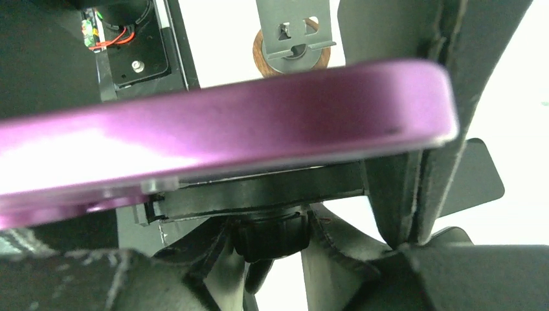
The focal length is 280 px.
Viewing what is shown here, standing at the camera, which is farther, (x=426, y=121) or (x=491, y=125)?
(x=491, y=125)

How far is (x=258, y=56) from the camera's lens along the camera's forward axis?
339 millimetres

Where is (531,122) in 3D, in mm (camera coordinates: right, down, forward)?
(290, -41, 313)

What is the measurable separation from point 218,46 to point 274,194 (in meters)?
0.30

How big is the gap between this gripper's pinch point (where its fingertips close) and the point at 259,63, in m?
0.23

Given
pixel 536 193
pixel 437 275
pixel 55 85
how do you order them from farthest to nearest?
pixel 536 193 > pixel 55 85 > pixel 437 275

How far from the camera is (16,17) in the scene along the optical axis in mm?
62

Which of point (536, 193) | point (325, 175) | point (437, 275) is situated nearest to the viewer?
point (437, 275)

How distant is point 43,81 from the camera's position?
0.07m

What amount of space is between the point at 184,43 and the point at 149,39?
0.04 m

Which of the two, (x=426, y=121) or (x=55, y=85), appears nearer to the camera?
(x=426, y=121)

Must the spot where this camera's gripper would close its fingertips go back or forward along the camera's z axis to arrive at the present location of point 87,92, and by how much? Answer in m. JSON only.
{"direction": "back", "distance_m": 0.066}

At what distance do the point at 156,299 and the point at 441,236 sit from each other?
1.081ft

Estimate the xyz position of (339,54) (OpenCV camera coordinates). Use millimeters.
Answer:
(78, -125, 337)

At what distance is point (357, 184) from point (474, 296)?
66mm

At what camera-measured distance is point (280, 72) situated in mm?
331

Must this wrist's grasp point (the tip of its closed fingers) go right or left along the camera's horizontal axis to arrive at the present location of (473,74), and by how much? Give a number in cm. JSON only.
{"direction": "right", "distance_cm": 3.2}

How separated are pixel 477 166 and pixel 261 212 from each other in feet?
1.00

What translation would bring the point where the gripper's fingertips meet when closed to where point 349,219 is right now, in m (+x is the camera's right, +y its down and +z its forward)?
(0.082, 0.049, 0.151)

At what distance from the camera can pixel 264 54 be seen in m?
0.34

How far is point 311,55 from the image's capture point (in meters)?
0.31

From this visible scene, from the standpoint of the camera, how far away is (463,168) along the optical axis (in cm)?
30.3

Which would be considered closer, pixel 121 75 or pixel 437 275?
pixel 437 275

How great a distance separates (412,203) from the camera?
0.06m

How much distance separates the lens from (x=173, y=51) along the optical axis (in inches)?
13.65

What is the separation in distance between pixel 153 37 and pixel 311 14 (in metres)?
0.20

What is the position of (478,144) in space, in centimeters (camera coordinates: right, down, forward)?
(22.7, -1.5, 30.9)
